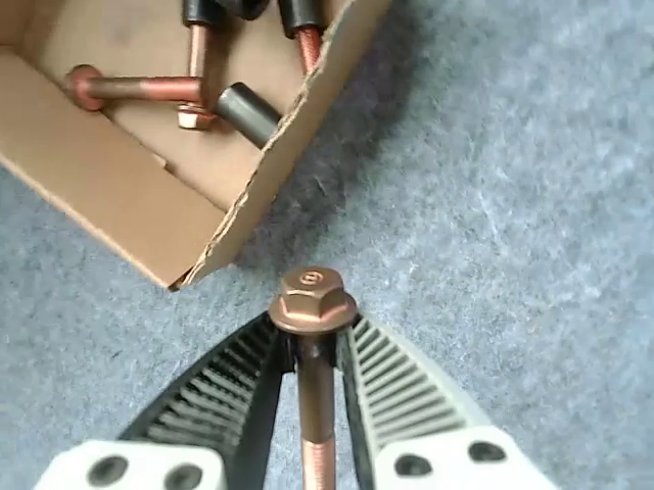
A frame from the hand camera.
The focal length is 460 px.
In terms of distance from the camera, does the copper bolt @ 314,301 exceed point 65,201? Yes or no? no
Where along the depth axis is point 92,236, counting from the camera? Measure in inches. approximately 9.5 in
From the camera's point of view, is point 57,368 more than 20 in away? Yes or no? no
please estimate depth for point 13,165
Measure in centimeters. approximately 17.8 cm
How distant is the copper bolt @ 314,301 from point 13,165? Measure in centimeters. approximately 14.1 cm
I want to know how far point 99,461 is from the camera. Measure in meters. approximately 0.074 m
